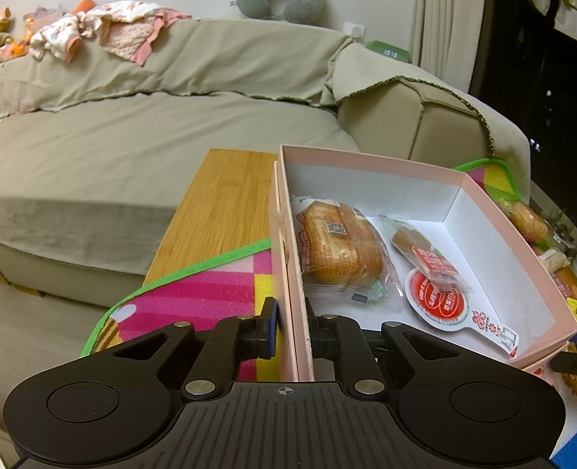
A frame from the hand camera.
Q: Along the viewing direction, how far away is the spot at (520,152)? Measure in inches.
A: about 14.5 inches
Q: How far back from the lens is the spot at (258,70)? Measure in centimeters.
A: about 82.5 centimeters
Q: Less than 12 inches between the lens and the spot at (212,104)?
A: no
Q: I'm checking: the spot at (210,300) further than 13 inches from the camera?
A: no
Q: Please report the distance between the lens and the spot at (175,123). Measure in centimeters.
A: about 59.3 centimeters
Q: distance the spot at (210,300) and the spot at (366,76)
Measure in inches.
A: about 22.7 inches
